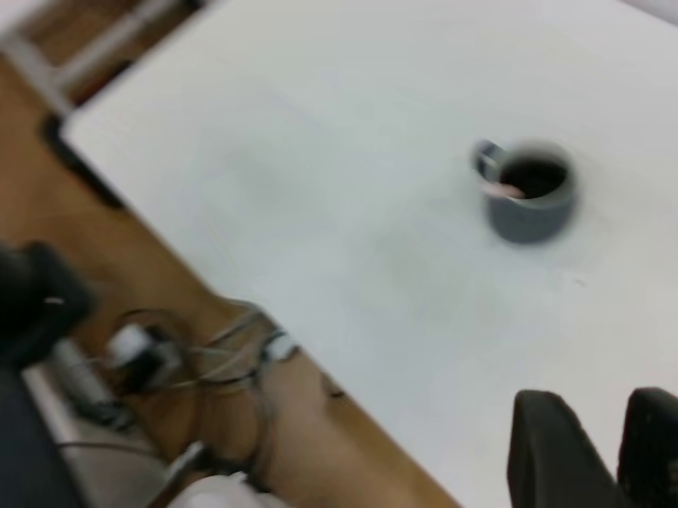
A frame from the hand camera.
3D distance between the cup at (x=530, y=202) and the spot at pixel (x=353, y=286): 19.9 centimetres
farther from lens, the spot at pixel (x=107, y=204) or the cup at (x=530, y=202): The spot at pixel (x=107, y=204)
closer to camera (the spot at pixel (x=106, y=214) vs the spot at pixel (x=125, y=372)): The spot at pixel (x=125, y=372)
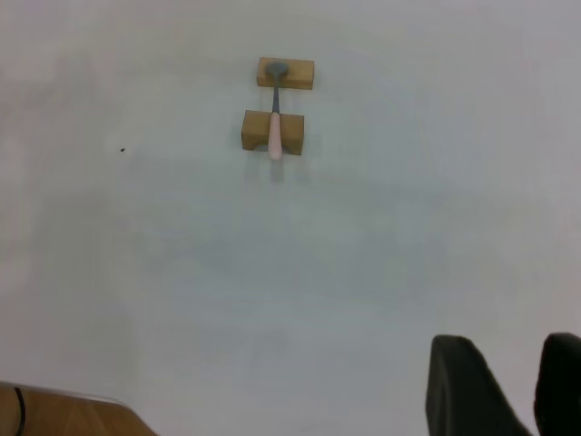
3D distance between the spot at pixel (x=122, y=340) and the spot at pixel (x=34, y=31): 32.6 centimetres
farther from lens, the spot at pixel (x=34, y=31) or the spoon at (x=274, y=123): The spot at pixel (x=34, y=31)
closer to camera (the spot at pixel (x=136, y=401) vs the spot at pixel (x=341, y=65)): The spot at pixel (x=136, y=401)
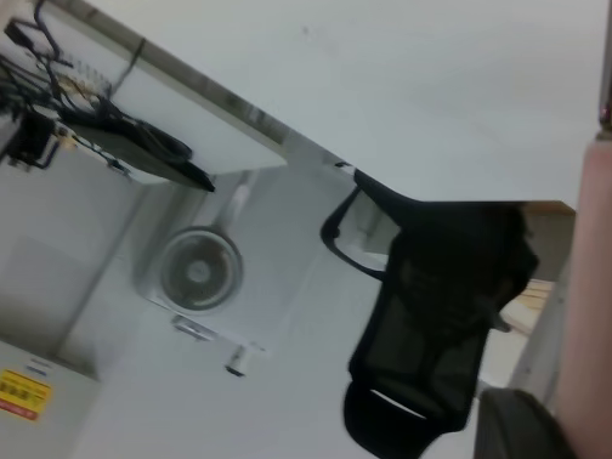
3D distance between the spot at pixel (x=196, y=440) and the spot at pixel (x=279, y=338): 43.6 centimetres
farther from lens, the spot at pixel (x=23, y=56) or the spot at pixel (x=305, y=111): The spot at pixel (x=23, y=56)
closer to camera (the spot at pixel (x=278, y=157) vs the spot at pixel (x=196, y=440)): The spot at pixel (x=278, y=157)
